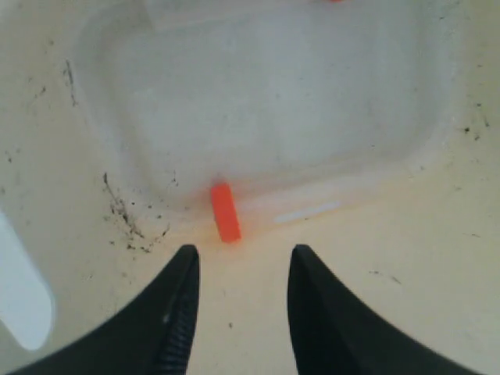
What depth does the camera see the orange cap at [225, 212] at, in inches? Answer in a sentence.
The range from the camera to the orange cap at [225, 212] is 9.5 in.
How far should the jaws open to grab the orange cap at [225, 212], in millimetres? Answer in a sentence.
The span of the orange cap at [225, 212] from edge to edge is 13 mm.
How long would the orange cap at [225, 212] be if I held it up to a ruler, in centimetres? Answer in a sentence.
The span of the orange cap at [225, 212] along its longest direction is 3.8 cm.
